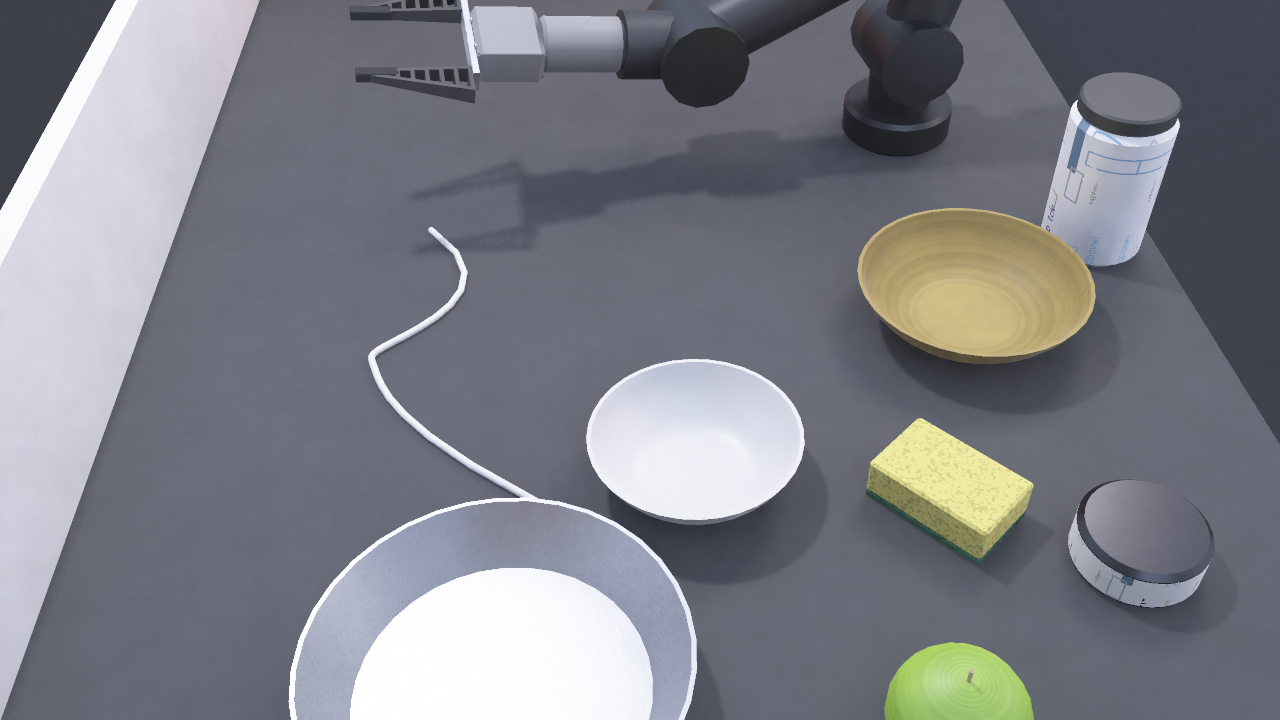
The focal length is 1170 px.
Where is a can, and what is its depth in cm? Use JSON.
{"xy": [1140, 543], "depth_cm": 75.1}
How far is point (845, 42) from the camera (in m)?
1.296
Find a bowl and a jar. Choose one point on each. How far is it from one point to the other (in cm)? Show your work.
Bowl: pixel (695, 441), depth ≈ 86.9 cm
Jar: pixel (1112, 165), depth ≈ 93.0 cm
Offset in the image plane ≈ 39.6 cm
Depth offset = 93.0 − 86.9 = 6.1 cm
Total distance = √(offset in the image plane² + depth offset²) = √(39.6² + 6.1²) = 40.1 cm
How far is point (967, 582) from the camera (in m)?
0.776
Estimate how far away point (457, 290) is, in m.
1.001
